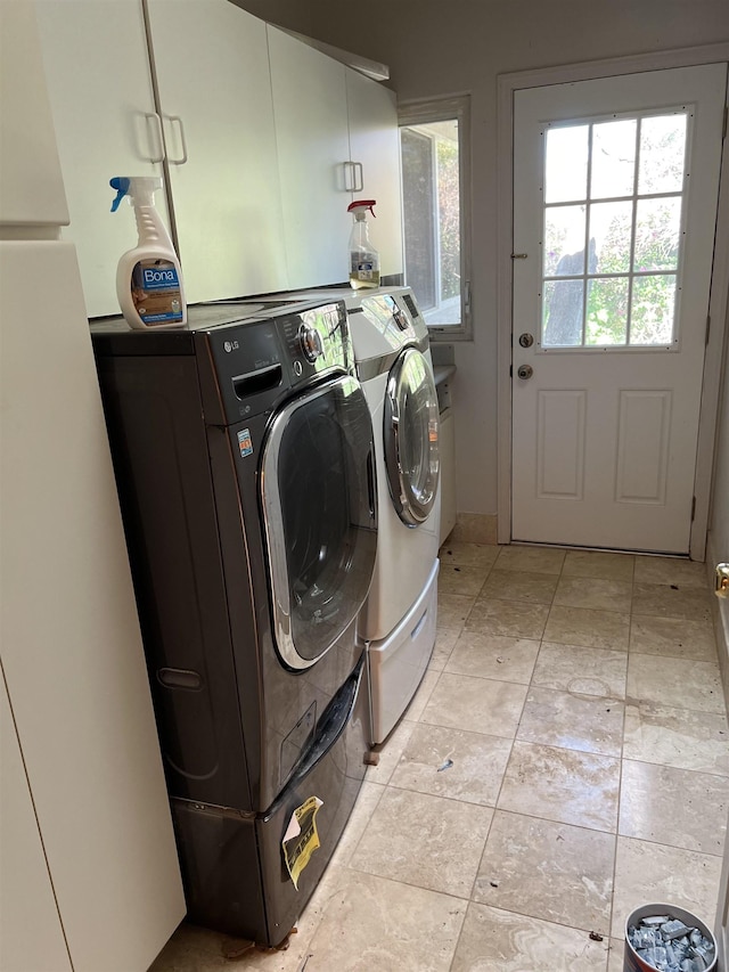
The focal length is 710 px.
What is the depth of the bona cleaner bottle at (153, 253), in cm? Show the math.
Edges: (132, 177), (156, 328)
Real size: about 25.9 cm
Size in pixels = sqrt((156 - 132)^2 + (328 - 177)^2) = 153 px
Distance from the camera = focal length * real size / size in pixels = 710 * 25.9 / 153 = 120.2 cm
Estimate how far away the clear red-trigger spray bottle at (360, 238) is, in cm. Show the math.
Edges: (360, 199), (365, 289)
Real size: about 28.8 cm
Size in pixels = sqrt((365 - 360)^2 + (289 - 199)^2) = 90 px
Distance from the camera = focal length * real size / size in pixels = 710 * 28.8 / 90 = 227.2 cm
